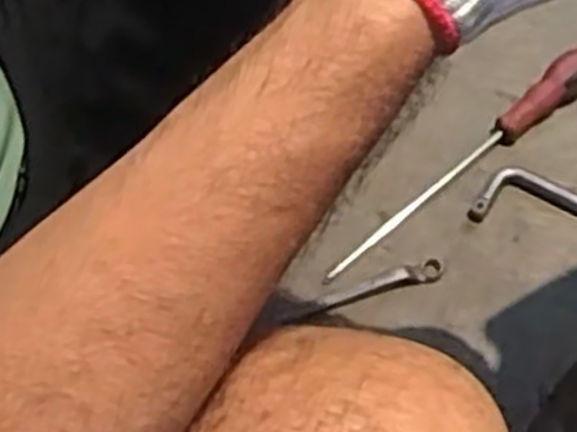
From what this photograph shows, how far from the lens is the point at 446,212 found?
82.7 centimetres

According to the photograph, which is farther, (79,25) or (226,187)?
(79,25)

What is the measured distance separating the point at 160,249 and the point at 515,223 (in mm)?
595

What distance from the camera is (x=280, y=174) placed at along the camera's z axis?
270 mm

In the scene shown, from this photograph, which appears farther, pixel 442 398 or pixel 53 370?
pixel 442 398

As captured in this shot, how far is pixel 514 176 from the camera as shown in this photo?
84.2cm

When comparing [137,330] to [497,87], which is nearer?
[137,330]

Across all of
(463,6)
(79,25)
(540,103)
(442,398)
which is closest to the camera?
(463,6)

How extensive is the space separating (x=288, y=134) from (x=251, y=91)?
18 mm

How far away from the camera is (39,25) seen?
0.538m

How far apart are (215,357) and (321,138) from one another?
0.069m

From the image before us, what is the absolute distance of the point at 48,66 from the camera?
0.542 metres

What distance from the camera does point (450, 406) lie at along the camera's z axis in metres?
0.304

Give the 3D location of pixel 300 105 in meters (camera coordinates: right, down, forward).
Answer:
(0.003, -0.030, 0.269)

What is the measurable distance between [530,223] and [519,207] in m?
0.017

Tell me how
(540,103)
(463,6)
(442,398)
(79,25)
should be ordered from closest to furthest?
(463,6), (442,398), (79,25), (540,103)

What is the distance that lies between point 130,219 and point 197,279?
2.6 centimetres

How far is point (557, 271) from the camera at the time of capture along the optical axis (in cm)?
79.8

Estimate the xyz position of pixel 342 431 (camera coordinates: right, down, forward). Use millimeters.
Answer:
(16, 62, 290)

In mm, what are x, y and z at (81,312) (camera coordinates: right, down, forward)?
(-57, 27, 276)

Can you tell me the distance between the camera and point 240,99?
11.03 inches

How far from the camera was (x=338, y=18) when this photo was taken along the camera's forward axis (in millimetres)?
270

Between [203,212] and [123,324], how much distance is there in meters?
0.037
